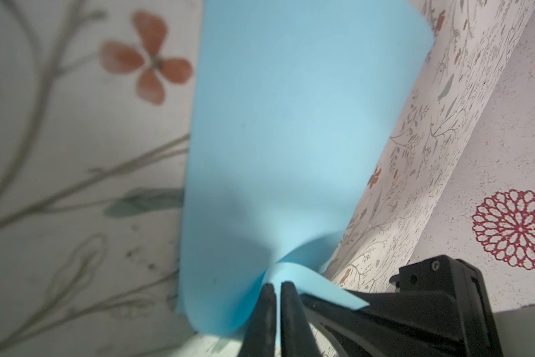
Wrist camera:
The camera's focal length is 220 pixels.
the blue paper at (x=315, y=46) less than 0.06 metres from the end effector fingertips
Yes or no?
no
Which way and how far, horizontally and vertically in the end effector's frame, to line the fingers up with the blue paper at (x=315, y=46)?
0.012 metres right, then 0.088 metres up
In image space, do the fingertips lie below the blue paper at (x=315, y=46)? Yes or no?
yes
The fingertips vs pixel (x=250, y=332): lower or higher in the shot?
higher
